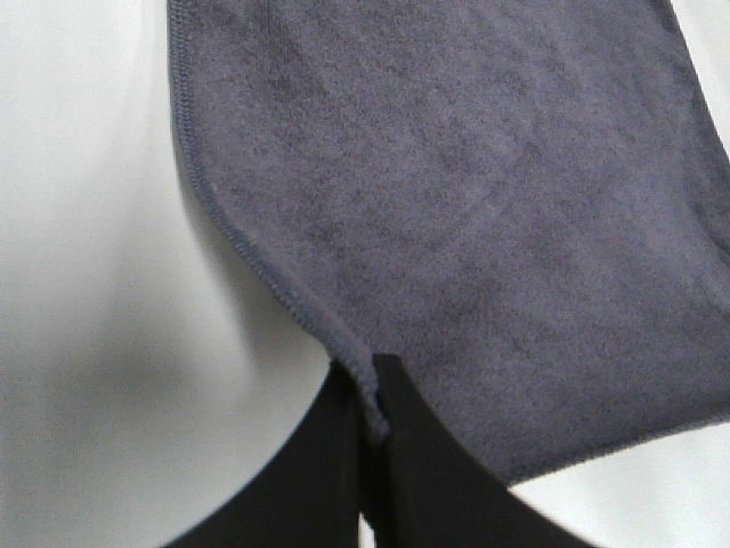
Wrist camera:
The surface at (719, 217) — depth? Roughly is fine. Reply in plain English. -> Maybe 34 cm.
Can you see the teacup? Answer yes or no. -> No.
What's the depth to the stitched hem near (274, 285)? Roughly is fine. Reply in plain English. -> The stitched hem near (274, 285) sits about 18 cm away.
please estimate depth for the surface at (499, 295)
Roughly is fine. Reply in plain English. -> The depth is 23 cm.
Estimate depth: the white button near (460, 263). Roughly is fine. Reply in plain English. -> No white button in view, so I can't say.
